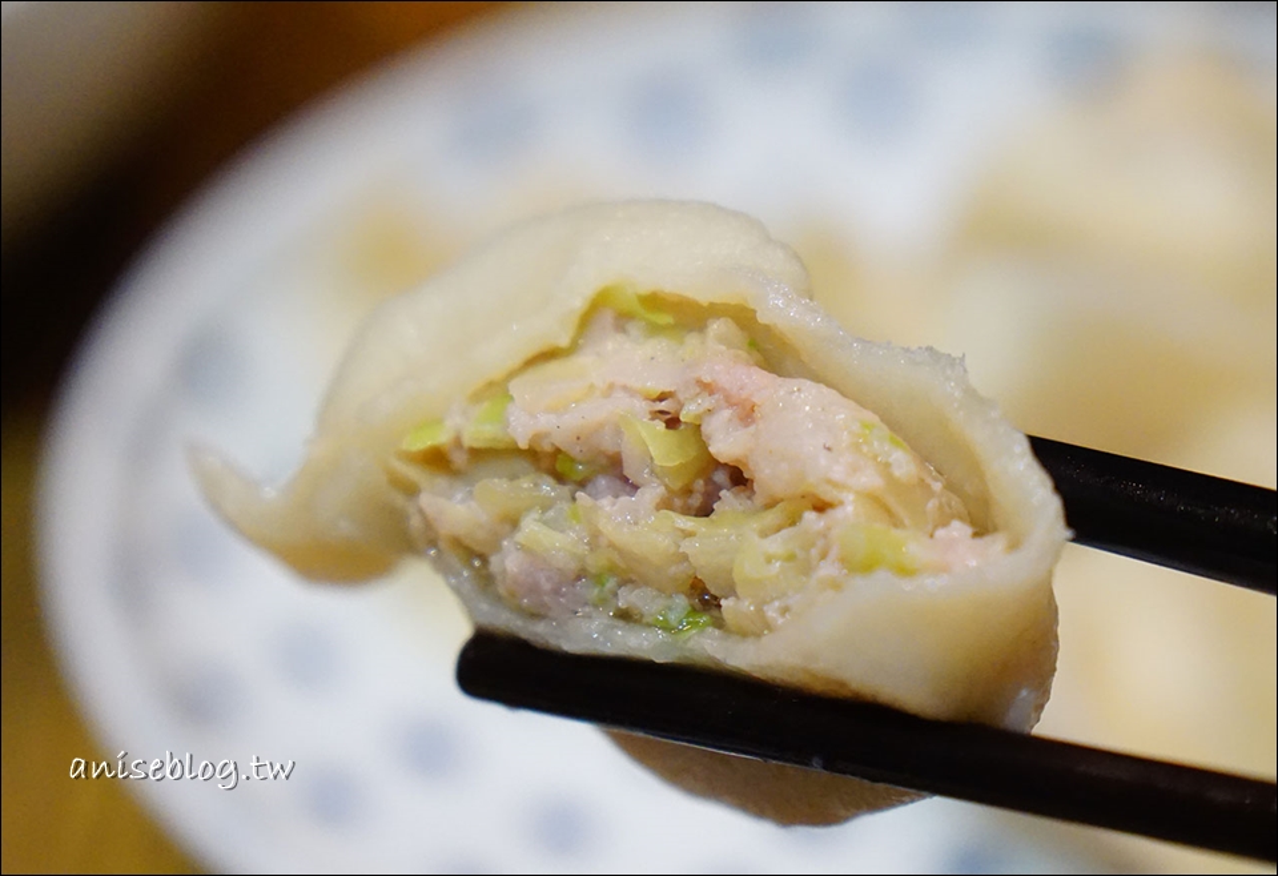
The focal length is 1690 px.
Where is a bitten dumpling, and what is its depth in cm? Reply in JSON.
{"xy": [687, 481], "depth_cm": 9.7}
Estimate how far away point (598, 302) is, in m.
0.102
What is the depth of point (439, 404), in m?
0.105
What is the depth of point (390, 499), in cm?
11.1
